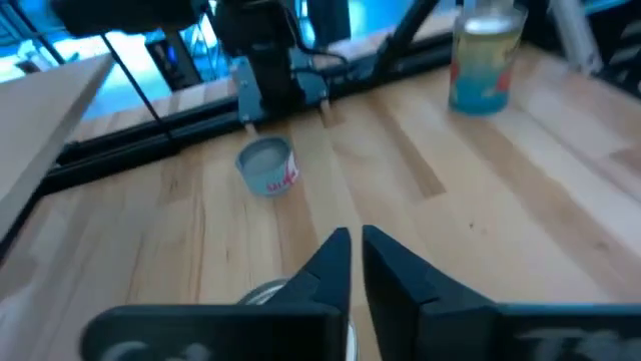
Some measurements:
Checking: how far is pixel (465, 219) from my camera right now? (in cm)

28.2 centimetres

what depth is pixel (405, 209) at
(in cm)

30.3 centimetres

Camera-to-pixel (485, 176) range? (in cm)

31.1 centimetres

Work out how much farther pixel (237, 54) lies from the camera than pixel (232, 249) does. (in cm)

8.3 centimetres

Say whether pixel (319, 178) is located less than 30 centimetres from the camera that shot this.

no

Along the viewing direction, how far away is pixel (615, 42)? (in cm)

48.8 centimetres

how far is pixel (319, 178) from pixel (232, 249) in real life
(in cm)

11.6 centimetres

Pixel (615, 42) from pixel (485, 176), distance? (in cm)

39.6 centimetres

